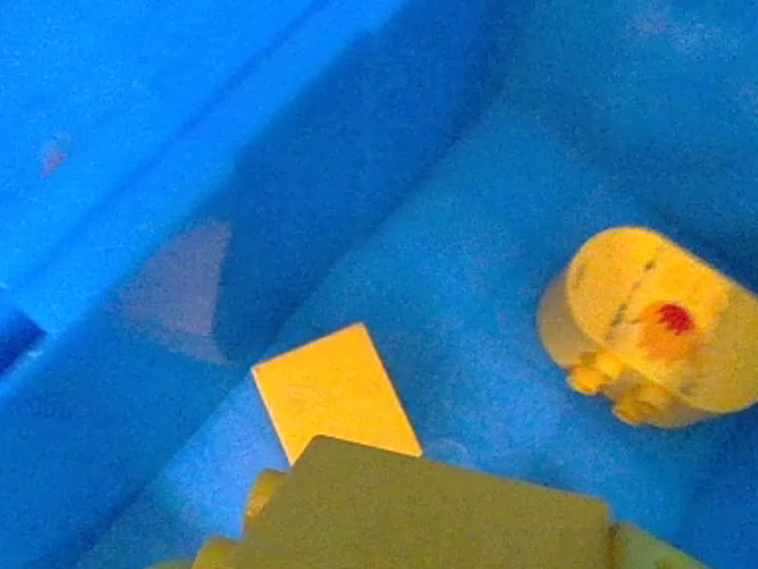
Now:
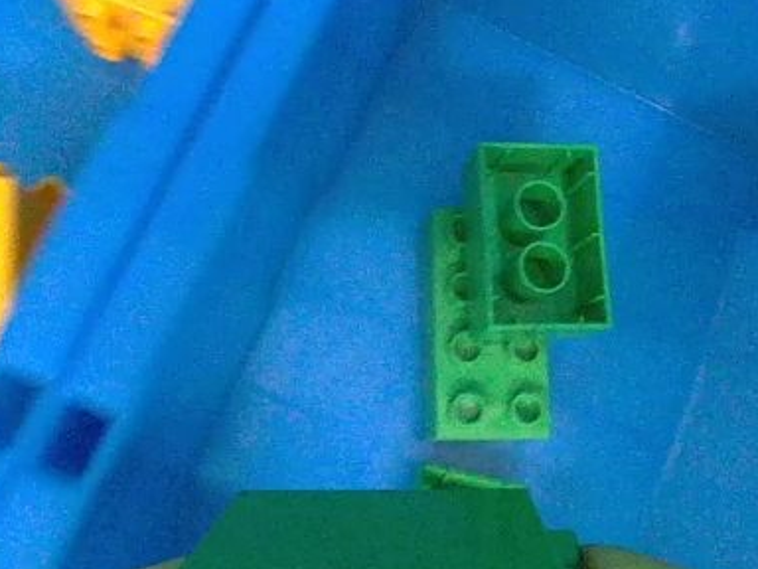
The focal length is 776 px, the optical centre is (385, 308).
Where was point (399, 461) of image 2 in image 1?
out of view
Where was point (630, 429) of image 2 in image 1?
out of view
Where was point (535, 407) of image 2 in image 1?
out of view
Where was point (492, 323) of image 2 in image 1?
out of view
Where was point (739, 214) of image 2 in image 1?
out of view
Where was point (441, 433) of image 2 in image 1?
out of view
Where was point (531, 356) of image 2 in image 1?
out of view
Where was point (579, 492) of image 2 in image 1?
out of view
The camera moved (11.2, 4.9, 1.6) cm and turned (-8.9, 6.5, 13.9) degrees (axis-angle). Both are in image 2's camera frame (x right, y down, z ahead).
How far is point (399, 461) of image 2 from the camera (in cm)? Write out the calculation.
Same point in image 1: out of view, so can't triangulate
Estimated depth ≈ 22.0 cm
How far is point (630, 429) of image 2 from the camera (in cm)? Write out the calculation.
Same point in image 1: out of view, so can't triangulate
Estimated depth ≈ 23.0 cm
